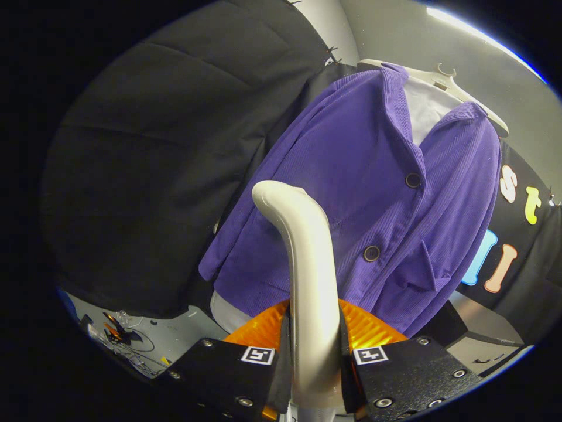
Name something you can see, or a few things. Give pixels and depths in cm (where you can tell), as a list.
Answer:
- garment steamer (305,258): 12.1 cm
- white hanger (449,82)
- purple corduroy jacket (356,193): 22.5 cm
- white shirt (429,108): 20.1 cm

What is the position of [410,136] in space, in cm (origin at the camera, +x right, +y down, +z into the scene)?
(16.2, -11.5, 19.0)

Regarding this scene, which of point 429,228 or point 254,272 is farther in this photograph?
point 254,272

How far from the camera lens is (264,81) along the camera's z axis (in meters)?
0.67

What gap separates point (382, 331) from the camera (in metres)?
0.07

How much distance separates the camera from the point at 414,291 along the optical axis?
7.18 inches

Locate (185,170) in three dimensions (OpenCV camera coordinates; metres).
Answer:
(-0.372, -0.175, 0.658)

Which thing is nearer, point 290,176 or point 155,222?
point 290,176

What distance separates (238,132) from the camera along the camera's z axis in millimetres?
712

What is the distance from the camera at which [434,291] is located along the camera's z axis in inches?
6.68

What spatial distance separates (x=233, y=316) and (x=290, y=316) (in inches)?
9.36

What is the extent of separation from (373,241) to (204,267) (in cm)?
28.4

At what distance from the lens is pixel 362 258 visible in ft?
0.67

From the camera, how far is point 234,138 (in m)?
0.71

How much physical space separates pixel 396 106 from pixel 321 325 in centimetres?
30.4

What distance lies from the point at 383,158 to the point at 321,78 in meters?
1.05

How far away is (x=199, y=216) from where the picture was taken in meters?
0.76

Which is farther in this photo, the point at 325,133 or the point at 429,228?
the point at 325,133
